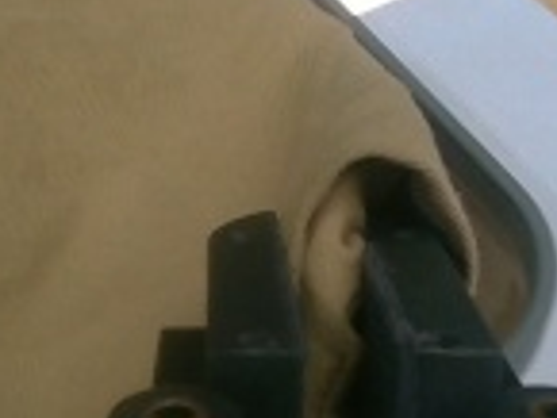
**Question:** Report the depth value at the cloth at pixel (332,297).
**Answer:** It's 94 millimeters away.

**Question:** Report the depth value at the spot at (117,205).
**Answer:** It's 172 millimeters away.

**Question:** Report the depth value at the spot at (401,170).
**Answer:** It's 100 millimeters away.

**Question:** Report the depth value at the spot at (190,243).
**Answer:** It's 171 millimeters away.

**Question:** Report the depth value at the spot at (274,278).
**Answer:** It's 88 millimeters away.

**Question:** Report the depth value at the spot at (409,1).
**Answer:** It's 380 millimeters away.

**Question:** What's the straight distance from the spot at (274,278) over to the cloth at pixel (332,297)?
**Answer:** Looks like 9 millimeters.

